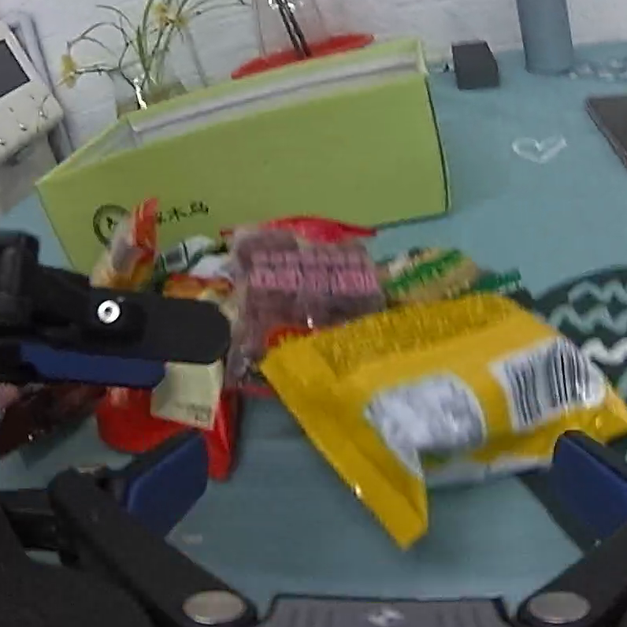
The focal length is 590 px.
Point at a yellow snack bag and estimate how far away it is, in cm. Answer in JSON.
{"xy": [412, 397], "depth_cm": 17.1}
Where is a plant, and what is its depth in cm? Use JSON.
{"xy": [136, 49], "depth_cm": 71.1}
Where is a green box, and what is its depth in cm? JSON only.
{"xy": [338, 138], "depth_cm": 33.8}
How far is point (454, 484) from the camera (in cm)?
18.8
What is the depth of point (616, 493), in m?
0.100
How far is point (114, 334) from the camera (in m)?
0.147
